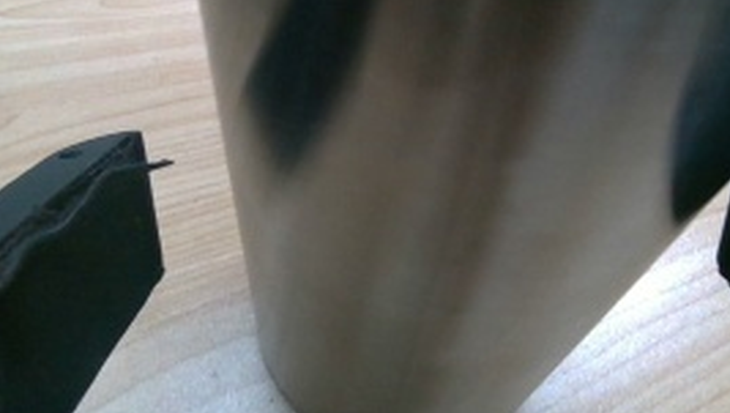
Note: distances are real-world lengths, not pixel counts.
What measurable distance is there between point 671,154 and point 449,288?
0.102ft

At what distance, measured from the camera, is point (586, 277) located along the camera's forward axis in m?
0.074

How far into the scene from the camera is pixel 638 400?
17.2cm

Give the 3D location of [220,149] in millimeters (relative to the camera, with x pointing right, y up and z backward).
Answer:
(-51, 21, -212)

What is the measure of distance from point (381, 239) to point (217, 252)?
128 mm

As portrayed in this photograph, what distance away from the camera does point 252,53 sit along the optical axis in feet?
0.209

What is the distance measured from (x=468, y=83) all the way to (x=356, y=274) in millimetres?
32

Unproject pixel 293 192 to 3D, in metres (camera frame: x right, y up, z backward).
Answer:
(-0.009, 0.002, -0.074)

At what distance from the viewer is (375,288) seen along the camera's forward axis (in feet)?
0.261

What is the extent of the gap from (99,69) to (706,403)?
0.779ft

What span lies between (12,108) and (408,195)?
0.658ft

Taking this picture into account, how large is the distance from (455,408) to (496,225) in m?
0.054

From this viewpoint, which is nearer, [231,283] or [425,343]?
[425,343]

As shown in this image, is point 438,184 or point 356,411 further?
point 356,411

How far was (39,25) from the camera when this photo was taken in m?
0.241

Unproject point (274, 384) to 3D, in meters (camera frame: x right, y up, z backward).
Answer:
(-0.024, -0.048, -0.168)

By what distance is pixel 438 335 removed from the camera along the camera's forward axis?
8.5 centimetres

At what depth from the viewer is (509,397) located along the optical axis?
11.7 cm

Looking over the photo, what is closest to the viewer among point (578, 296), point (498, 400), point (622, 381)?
point (578, 296)

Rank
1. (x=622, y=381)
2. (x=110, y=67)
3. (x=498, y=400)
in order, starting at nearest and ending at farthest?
(x=498, y=400), (x=622, y=381), (x=110, y=67)

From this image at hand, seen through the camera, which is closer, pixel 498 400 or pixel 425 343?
pixel 425 343

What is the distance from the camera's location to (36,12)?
0.245 m

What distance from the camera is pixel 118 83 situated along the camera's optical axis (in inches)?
8.90
